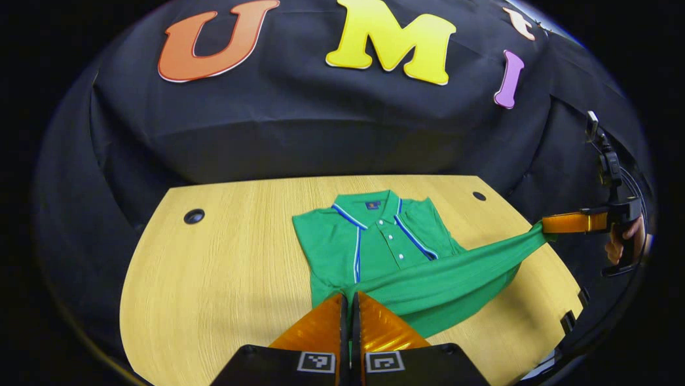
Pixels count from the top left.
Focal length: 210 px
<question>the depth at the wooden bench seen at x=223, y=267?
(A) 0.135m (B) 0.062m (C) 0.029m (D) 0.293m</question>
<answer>(D)</answer>
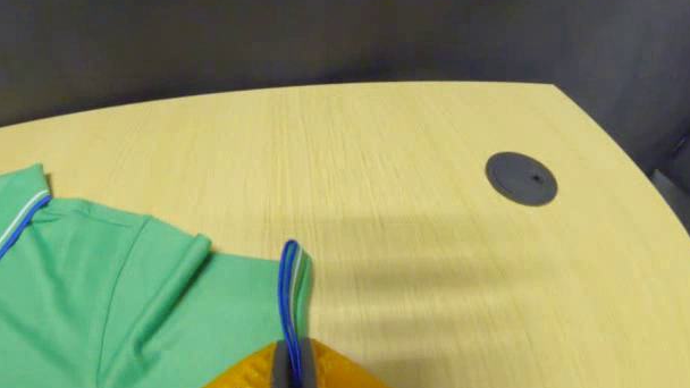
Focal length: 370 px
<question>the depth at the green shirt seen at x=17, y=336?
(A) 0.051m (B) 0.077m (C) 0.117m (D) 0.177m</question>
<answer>(C)</answer>
